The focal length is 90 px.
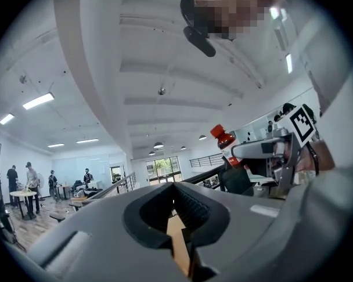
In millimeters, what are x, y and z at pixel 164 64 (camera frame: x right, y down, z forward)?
(-322, -2153, 1984)

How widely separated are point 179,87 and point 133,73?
1.718m

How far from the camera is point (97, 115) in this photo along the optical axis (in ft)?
3.691

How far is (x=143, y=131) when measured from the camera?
5.459m

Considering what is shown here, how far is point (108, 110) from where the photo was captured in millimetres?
1278

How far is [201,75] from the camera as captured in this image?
2604mm

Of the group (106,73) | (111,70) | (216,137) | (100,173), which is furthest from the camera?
(100,173)

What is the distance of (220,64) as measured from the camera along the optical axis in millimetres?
2155

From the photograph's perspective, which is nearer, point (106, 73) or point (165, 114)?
point (106, 73)

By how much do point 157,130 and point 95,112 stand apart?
190.43 inches

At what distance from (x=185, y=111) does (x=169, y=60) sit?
9.497 feet

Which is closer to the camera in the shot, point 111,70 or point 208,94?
point 111,70

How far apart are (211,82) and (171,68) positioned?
1652mm

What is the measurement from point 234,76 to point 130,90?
403.9cm

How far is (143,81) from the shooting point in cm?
237.1

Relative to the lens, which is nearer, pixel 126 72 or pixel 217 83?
pixel 126 72

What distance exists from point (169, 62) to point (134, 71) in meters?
0.995

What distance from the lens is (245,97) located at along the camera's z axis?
4125 mm

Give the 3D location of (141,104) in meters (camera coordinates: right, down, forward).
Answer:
(-1.396, -1.454, 3.224)

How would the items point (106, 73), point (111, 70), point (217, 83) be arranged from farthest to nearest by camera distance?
point (217, 83) > point (111, 70) > point (106, 73)

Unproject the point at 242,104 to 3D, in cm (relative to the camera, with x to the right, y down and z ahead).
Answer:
(400.9, -220.9, 442.7)

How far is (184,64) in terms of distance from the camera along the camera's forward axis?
2092mm

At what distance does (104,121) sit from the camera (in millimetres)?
1337
